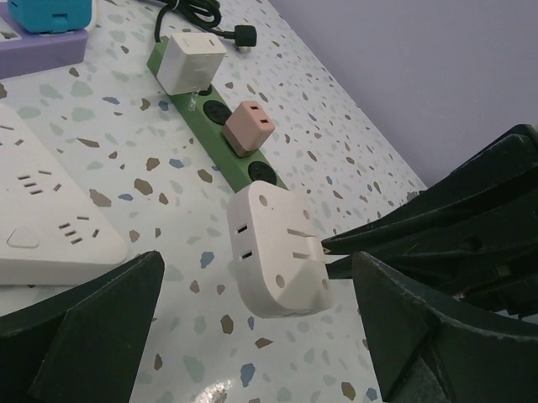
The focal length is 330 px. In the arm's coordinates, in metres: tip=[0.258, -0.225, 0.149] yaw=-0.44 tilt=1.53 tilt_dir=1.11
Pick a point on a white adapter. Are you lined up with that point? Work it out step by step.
White adapter: pixel (282, 280)
Spot straight below the gripper: (256, 258)
Gap right in the image ≈ 0.010 m
Gap up in the image ≈ -0.011 m
Image right, in the arm's axes = (cos(yaw), sin(yaw)) = (cos(-0.44), sin(-0.44)) = (0.905, -0.426)
Image up, in the arm's axes = (-sin(yaw), cos(yaw)) = (0.426, 0.905)
Move = gap right · image right + gap up · image up = 0.010 · (0.905, -0.426) + (-0.011) · (0.426, 0.905) = (0.004, -0.014) m
Goal = tip + move = (0.258, -0.225) + (0.004, -0.014) = (0.262, -0.239) m
Distance to move = √(0.004² + (-0.014)²) = 0.015 m
Lined up (within 0.02 m)? 0.015 < 0.02, so yes
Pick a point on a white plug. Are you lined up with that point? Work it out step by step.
White plug: pixel (193, 56)
Spot straight below the gripper: (256, 258)
Gap right in the image ≈ -0.045 m
Gap up in the image ≈ 0.235 m
Image right, in the arm's axes = (cos(yaw), sin(yaw)) = (cos(-0.44), sin(-0.44)) = (0.905, -0.426)
Image up, in the arm's axes = (-sin(yaw), cos(yaw)) = (0.426, 0.905)
Move = gap right · image right + gap up · image up = -0.045 · (0.905, -0.426) + 0.235 · (0.426, 0.905) = (0.059, 0.232) m
Goal = tip + move = (0.258, -0.225) + (0.059, 0.232) = (0.317, 0.007) m
Distance to move = √(0.059² + 0.232²) = 0.239 m
Lined up (within 0.02 m)? 0.239 ≥ 0.02, so no
